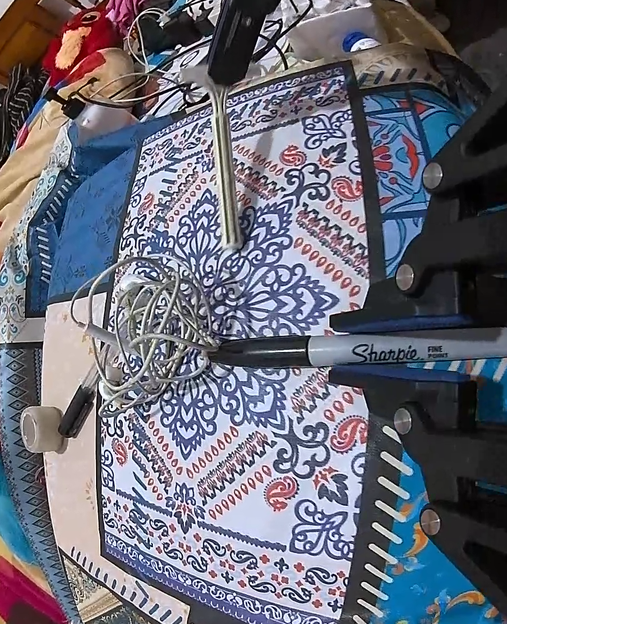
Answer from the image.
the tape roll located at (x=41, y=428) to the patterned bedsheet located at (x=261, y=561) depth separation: 3.0 inches
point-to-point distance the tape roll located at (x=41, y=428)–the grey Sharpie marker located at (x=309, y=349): 7.9 inches
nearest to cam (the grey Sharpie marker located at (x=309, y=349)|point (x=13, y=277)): the grey Sharpie marker located at (x=309, y=349)
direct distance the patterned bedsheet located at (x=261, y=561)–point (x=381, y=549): 2.2 inches
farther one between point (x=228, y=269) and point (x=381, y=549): point (x=228, y=269)
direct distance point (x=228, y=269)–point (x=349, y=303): 2.5 inches
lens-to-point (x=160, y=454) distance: 6.2 inches
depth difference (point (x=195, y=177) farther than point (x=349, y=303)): 2.5 inches
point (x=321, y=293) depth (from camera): 5.3 inches
